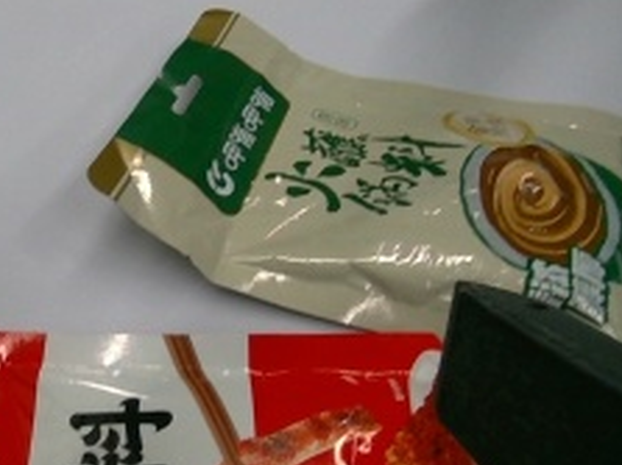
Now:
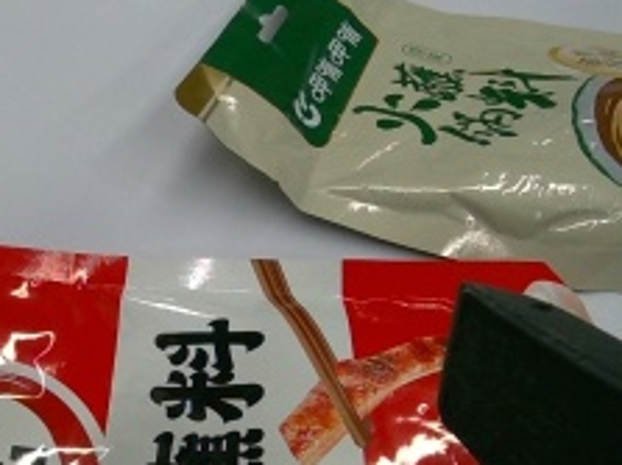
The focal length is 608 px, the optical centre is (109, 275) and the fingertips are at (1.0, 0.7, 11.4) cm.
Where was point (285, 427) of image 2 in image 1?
out of view
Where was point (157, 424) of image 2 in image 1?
out of view
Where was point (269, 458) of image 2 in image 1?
out of view
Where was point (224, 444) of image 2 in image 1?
out of view
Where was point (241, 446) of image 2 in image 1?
out of view
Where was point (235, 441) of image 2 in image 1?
out of view
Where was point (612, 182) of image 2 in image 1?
[491, 252]
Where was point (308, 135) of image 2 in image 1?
[221, 204]
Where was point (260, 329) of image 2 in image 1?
[169, 408]
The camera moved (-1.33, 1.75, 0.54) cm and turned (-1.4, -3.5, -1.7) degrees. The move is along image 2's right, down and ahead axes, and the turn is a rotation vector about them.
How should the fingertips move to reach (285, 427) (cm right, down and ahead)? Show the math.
Same point in image 1: out of view, so can't triangulate
Depth ≈ 13.4 cm
Right of the camera = (x − centre x) × depth / focal length = (285 − 109) × 13.4 / 608 = 3.9 cm
Down from the camera = (y − centre y) × depth / focal length = (427 − 275) × 13.4 / 608 = 3.4 cm
From the fingertips = (right, down, depth) − fingertips = (3.9, 3.4, 13.4) − (1.0, 0.7, 11.4) = (2.9, 2.7, 2.0) cm
Between the fingers? no
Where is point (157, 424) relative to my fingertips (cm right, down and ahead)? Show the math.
Same point in image 1: out of view, so can't triangulate
Depth ≈ 14.4 cm
Right of the camera = (x − centre x) × depth / focal length = (157 − 109) × 14.4 / 608 = 1.1 cm
Down from the camera = (y − centre y) × depth / focal length = (424 − 275) × 14.4 / 608 = 3.5 cm
From the fingertips = (right, down, depth) − fingertips = (1.1, 3.5, 14.4) − (1.0, 0.7, 11.4) = (0.1, 2.8, 3.0) cm
Between the fingers? no
